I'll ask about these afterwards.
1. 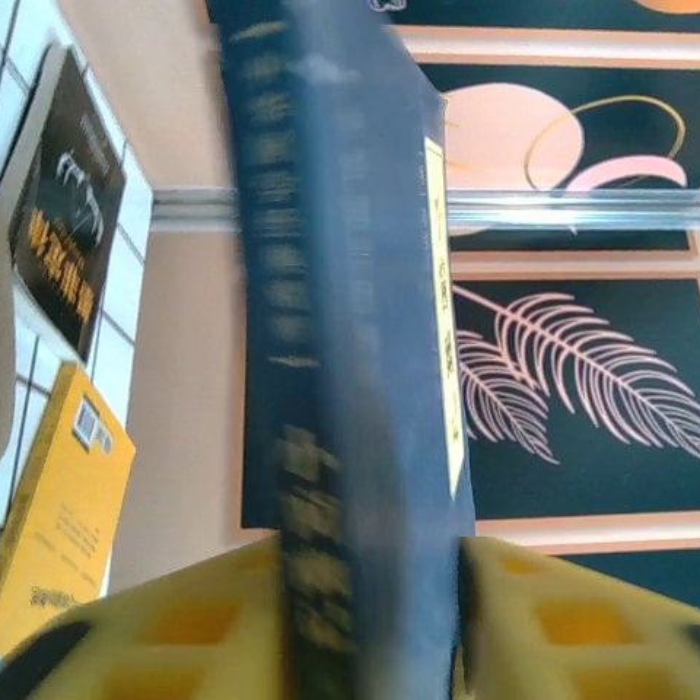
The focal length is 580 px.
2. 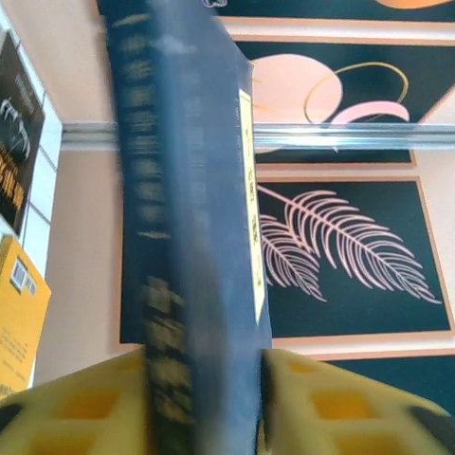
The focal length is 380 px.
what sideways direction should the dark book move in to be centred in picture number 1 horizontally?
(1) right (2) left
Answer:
1
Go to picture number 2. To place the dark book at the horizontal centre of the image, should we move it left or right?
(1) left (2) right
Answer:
2
